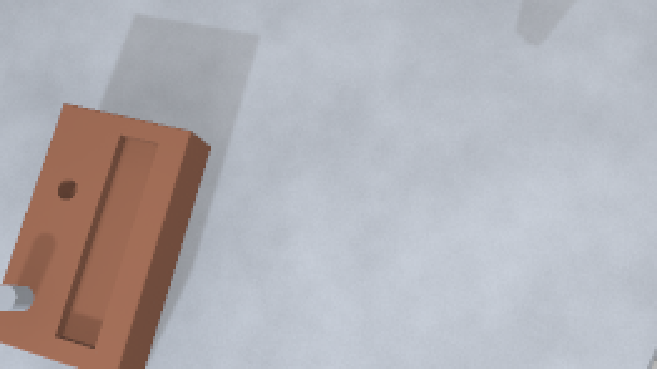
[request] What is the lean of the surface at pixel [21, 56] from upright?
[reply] 90 degrees.
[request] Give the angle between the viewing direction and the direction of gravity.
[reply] 14 degrees.
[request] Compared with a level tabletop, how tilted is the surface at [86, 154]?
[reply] 0 degrees.
